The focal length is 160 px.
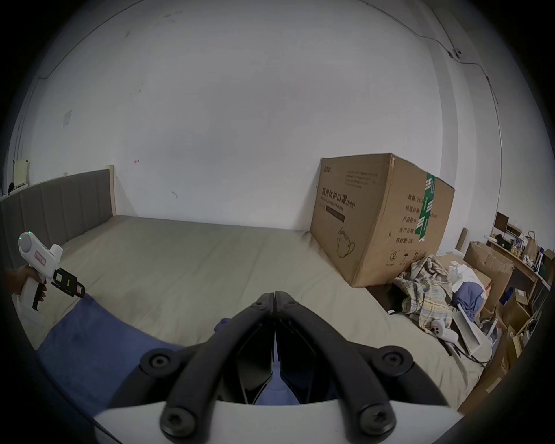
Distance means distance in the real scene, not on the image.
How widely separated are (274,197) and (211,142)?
0.523 meters

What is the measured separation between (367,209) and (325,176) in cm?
45.1

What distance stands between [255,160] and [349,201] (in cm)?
58.6

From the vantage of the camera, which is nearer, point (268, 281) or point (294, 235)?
point (268, 281)

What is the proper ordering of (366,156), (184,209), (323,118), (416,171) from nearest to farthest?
(416,171) < (366,156) < (323,118) < (184,209)

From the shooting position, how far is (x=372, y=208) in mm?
507

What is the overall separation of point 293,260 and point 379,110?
120.0 centimetres

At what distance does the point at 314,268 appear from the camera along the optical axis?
65.7 centimetres

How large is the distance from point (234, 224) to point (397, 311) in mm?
980

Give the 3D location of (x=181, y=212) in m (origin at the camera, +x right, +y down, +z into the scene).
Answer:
(-0.638, -0.063, 0.976)

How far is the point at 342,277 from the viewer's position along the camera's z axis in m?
0.628

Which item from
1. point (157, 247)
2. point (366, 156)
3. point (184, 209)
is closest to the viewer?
point (366, 156)

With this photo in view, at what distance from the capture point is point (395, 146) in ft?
3.155

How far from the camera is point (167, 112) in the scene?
2.455ft

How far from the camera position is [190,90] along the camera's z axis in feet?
2.376

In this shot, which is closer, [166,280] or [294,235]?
[166,280]

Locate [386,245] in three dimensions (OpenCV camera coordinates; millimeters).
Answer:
(397, 83, 510)

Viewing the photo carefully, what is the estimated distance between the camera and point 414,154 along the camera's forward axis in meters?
0.988

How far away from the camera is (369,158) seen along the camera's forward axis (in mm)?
520

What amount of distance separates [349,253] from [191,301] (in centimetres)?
58.8

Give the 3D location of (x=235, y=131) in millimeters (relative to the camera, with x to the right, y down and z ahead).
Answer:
(-251, -541, 859)

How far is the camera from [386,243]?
19.92 inches

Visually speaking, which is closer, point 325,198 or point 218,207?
point 325,198
